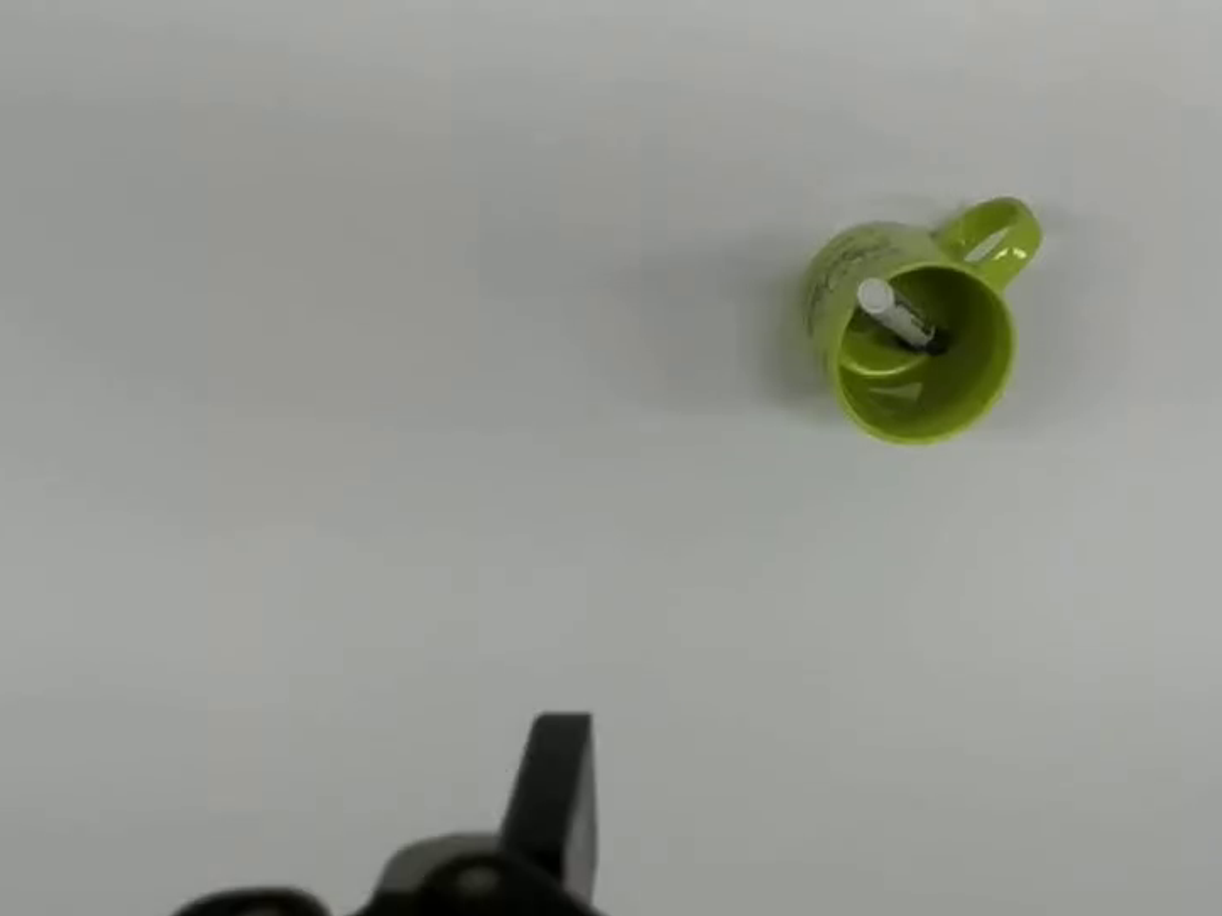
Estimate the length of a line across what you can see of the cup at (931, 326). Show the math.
Physical size ~ 9.0 cm
Edge pixels: (813, 349), (1009, 312)
Size in pixels = sqrt((1009 - 813)**2 + (349 - 312)**2) = 199 px
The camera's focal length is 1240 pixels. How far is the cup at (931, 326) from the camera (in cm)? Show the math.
Depth = focal length * physical size / size in pixels = 1240 * 9.0 / 199 = 56.1 cm
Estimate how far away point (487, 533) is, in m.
0.688
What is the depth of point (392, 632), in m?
0.713
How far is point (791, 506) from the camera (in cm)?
69.8
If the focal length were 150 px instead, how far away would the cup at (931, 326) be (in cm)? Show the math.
Depth = focal length * physical size / size in pixels = 150 * 9.0 / 199 = 6.8 cm
